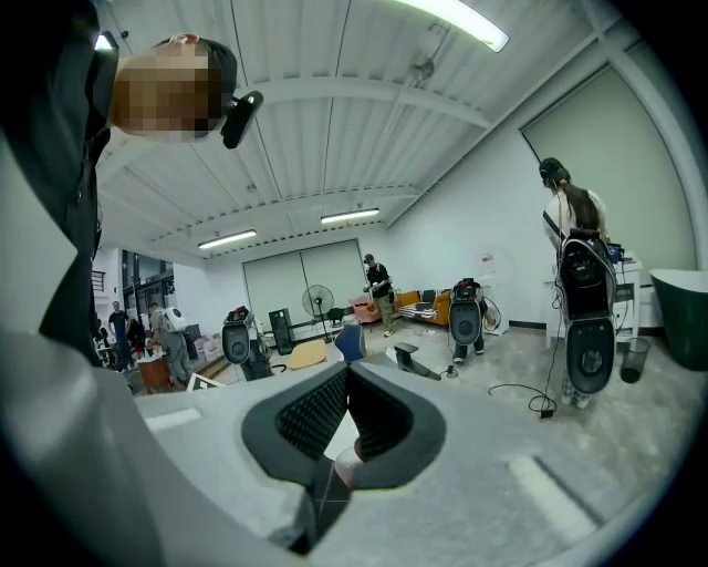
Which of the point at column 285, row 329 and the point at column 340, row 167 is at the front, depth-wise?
the point at column 340, row 167

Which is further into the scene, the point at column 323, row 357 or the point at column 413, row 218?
the point at column 413, row 218

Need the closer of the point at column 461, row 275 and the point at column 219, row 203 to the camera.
the point at column 219, row 203

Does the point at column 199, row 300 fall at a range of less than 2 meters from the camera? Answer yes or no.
no

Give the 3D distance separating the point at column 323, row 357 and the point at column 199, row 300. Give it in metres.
about 4.42 meters

